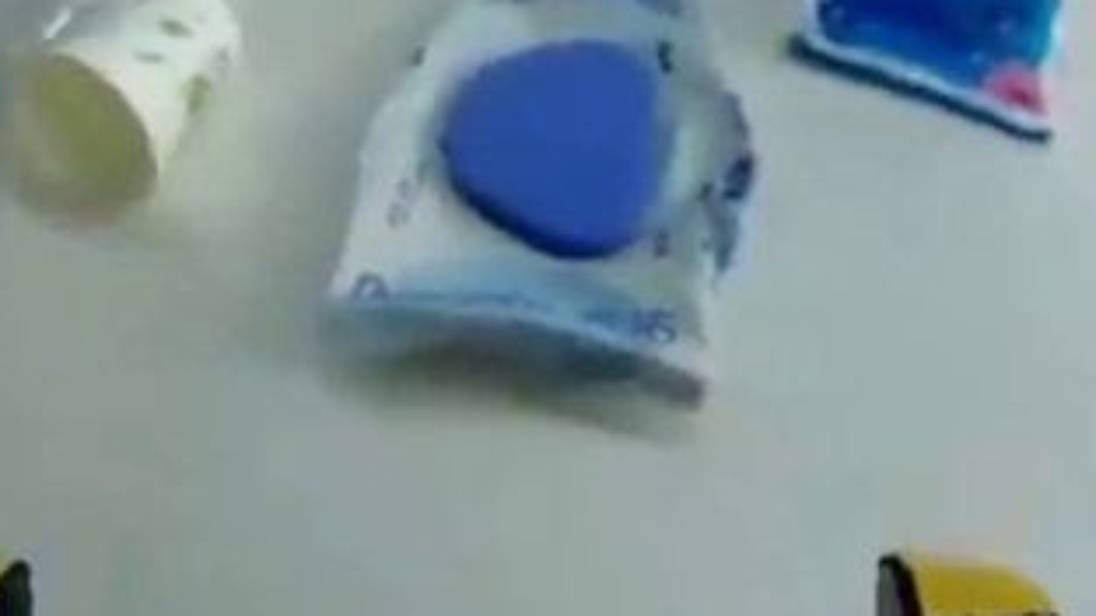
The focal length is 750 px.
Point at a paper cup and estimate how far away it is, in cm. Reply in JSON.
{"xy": [110, 96], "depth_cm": 22.6}
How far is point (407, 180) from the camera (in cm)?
24.0
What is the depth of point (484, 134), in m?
0.249
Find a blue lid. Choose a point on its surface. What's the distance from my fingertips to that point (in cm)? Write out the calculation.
Where the fingertips would meet: at (509, 554), depth ≈ 12.8 cm
Blue lid: at (555, 131), depth ≈ 24.9 cm
Ahead = object depth - fingertip depth = 24.9 - 12.8 = 12.1 cm
Right of the fingertips ≈ 2.5 cm
Down from the fingertips ≈ -9.6 cm
Distance = √(ahead² + right² + down²) = √(12.1² + 2.5² + (-9.6)²) = 15.6 cm
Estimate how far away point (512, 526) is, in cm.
17.2
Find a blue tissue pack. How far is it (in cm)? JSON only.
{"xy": [936, 26], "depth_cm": 27.0}
